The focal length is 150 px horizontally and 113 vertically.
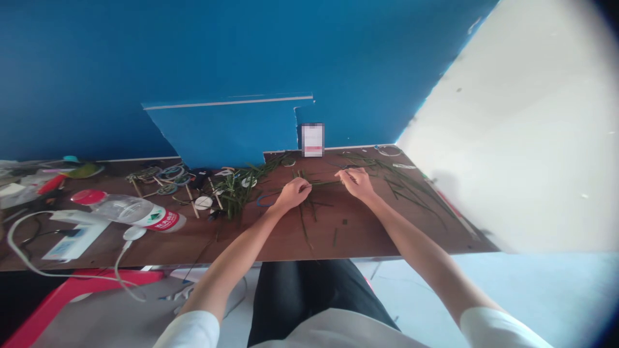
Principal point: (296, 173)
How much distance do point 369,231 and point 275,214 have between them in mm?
240

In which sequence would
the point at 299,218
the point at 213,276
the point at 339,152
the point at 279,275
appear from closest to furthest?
the point at 213,276
the point at 299,218
the point at 279,275
the point at 339,152

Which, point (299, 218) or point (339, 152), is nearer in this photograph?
point (299, 218)

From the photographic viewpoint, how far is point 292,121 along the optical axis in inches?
18.89

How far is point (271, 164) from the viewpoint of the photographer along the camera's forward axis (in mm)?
583

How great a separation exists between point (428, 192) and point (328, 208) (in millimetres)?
311

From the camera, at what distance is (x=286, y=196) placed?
1.334 ft

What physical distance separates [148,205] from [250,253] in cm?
25.9

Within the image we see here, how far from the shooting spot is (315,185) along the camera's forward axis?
0.491m

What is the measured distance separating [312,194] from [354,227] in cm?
15.9

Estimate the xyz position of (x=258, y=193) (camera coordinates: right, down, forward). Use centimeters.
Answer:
(-12.4, 8.6, 49.0)

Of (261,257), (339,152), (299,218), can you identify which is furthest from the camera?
(339,152)

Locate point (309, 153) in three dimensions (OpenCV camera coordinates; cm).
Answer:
(4.9, -10.5, 59.5)

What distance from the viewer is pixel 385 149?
2.017 ft

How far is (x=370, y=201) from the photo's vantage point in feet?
1.245

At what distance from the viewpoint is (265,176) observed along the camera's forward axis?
0.543m

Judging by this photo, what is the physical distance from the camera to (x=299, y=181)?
1.419ft

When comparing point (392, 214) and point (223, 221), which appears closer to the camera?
point (392, 214)

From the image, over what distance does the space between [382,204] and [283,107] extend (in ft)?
1.465

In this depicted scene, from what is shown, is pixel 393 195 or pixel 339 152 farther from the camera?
pixel 339 152

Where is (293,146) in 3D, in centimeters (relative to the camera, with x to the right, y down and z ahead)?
(-1.1, -12.8, 53.2)

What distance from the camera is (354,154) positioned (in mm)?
603

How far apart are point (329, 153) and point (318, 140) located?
88 mm
